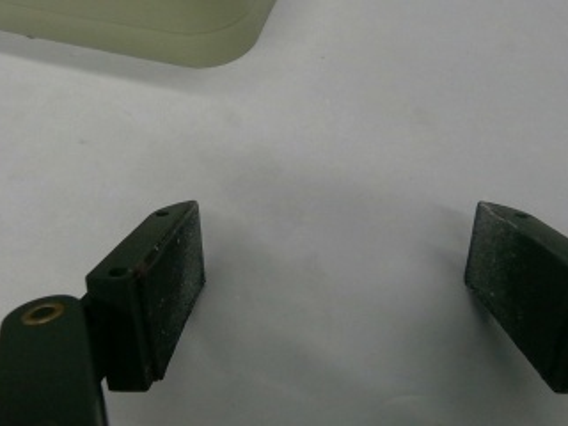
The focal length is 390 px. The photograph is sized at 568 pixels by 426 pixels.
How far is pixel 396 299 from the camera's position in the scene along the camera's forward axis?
10.0 centimetres

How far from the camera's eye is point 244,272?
0.347ft

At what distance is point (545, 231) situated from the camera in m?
0.07

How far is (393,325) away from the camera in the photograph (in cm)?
9.7

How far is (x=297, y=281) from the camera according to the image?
4.09 inches

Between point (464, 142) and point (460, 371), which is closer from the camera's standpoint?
point (460, 371)

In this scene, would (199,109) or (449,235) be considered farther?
(199,109)

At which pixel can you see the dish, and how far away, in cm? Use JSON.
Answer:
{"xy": [141, 27], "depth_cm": 13.5}

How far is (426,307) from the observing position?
0.324 ft

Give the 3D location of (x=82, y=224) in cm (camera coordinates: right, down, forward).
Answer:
(-5.9, 0.3, 11.5)

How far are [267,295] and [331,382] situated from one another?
27mm

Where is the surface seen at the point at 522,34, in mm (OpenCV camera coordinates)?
(94, -70, 146)

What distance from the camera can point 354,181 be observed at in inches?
4.64

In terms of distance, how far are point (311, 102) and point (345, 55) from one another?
0.088 feet

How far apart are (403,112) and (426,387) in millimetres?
86

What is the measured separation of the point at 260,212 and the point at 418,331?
2.13 inches

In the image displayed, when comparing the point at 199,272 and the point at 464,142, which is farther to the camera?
the point at 464,142

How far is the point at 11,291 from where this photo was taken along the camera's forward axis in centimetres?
10.6
